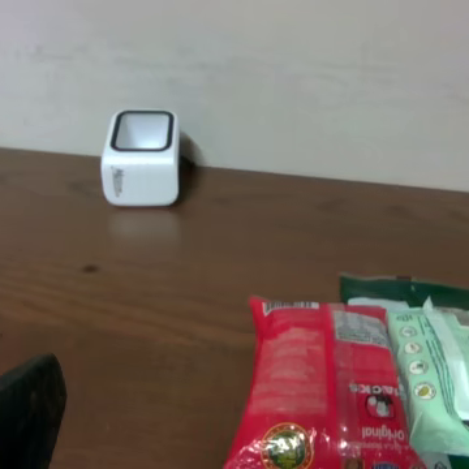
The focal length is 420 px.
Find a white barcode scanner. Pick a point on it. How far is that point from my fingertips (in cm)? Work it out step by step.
Where the fingertips would meet: at (268, 388), depth: about 9.5 cm
White barcode scanner: at (138, 163), depth: about 48.1 cm
Forward = object depth - fingertip depth = 48.1 - 9.5 = 38.6 cm
Right of the fingertips: about -14.9 cm
Down from the fingertips: about -11.4 cm
Straight-line distance = sqrt(forward^2 + right^2 + down^2) = sqrt(38.6^2 + (-14.9)^2 + (-11.4)^2) = 42.9 cm
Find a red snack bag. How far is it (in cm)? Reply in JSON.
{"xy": [323, 422], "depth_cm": 23.5}
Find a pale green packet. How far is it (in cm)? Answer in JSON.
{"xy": [448, 339], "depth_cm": 29.4}
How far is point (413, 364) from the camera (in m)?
0.278
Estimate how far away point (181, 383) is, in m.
0.295
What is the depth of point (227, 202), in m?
0.533
